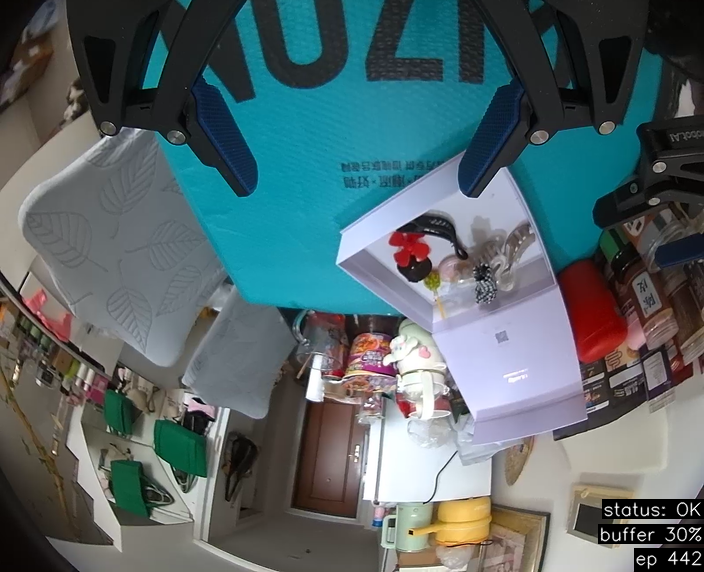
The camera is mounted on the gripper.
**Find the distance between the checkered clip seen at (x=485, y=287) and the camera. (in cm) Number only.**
31.2

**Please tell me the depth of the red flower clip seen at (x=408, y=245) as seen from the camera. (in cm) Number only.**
33.3

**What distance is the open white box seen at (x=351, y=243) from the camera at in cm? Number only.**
32.2

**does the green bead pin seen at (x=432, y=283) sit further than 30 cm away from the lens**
Yes

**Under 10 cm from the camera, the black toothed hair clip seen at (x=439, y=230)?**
No

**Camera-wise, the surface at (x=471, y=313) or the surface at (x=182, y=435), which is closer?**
surface at (x=471, y=313)

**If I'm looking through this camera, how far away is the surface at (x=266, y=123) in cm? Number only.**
24.5

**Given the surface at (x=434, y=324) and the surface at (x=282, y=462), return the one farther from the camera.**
surface at (x=282, y=462)

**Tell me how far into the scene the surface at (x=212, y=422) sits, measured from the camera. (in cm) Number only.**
149.3

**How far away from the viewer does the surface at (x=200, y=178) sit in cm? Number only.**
29.5

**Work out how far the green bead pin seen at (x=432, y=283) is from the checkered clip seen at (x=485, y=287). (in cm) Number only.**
8.7

